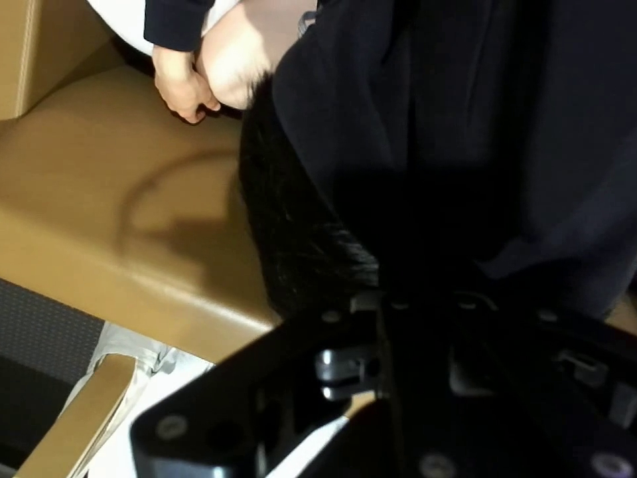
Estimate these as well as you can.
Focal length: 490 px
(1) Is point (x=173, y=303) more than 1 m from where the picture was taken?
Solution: No
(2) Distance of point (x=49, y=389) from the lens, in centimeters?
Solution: 198.4 cm
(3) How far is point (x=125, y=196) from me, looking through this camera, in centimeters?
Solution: 72.1 cm
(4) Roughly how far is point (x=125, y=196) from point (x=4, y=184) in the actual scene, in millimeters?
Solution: 161 mm
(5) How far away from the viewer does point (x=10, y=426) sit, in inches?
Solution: 83.0 in
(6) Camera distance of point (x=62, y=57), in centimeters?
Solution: 79.0 cm
